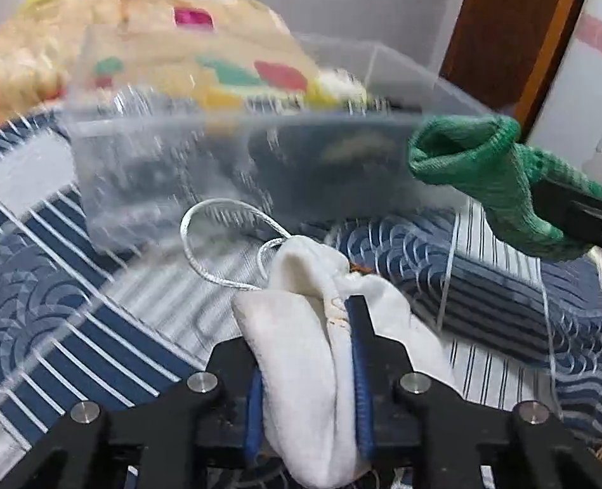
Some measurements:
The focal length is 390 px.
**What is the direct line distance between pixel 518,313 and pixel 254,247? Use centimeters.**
15.9

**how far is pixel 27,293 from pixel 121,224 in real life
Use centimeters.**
5.8

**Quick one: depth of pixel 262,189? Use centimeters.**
18.9

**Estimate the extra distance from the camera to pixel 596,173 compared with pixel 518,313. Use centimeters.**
47.5

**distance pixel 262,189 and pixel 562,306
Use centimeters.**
20.8

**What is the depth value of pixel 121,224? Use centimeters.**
16.9

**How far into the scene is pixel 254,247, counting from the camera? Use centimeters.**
20.4

